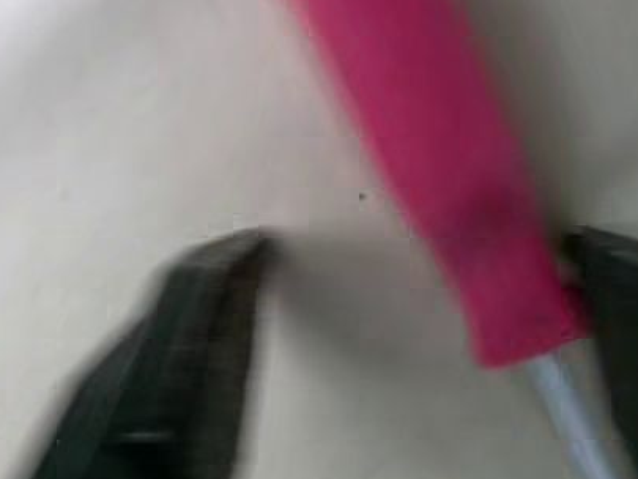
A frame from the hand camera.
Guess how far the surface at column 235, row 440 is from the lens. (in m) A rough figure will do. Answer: 0.09 m
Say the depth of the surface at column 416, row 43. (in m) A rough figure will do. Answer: 0.08 m
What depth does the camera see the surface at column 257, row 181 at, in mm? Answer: 100 mm
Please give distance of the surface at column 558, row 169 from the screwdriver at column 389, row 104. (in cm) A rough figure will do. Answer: 3 cm
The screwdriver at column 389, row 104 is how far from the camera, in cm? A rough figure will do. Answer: 8 cm
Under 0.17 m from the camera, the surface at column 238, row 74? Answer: Yes
